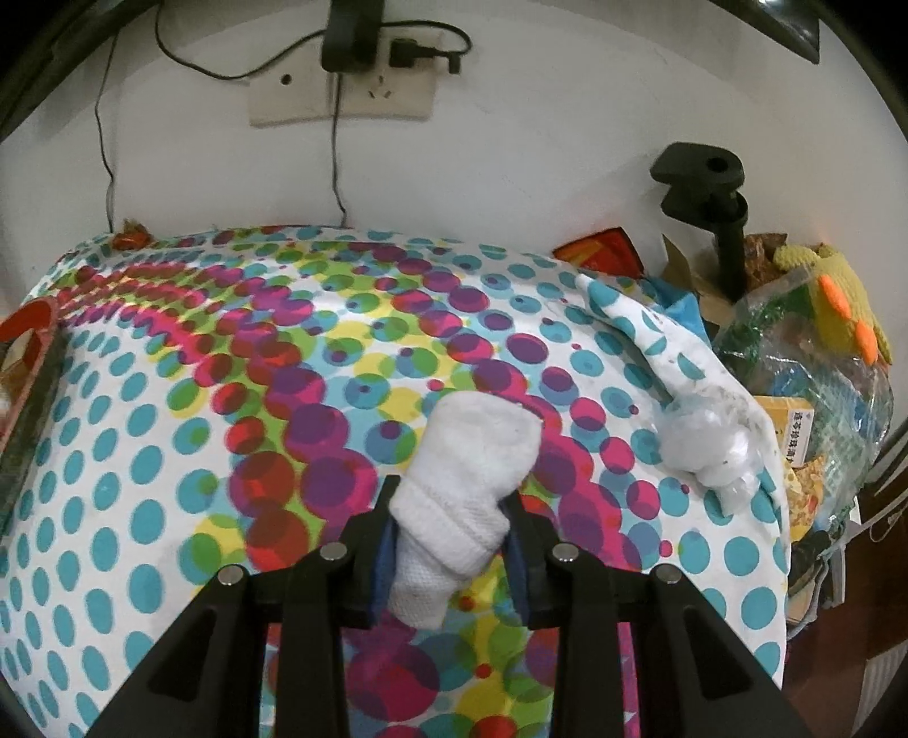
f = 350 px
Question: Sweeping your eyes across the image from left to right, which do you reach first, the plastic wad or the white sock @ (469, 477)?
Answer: the white sock

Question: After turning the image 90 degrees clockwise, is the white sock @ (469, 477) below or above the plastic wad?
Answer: above

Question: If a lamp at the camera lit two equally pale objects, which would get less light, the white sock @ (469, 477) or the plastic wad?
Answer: the plastic wad

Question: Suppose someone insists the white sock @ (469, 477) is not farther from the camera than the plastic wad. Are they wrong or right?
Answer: right

